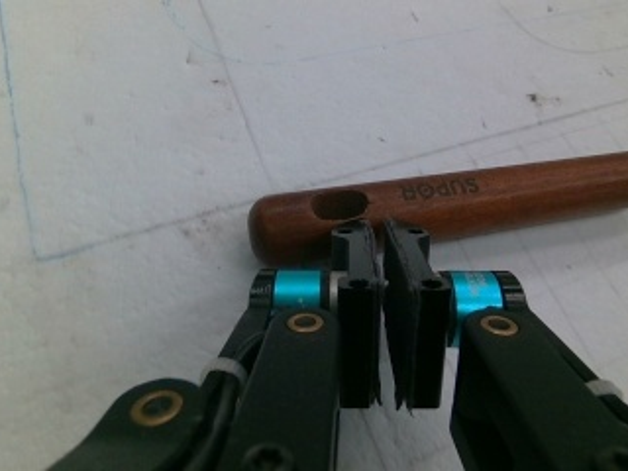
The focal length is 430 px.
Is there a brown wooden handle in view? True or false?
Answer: true
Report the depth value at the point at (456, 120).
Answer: approx. 0.148 m
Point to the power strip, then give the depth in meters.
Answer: This photo doesn't show any power strip.
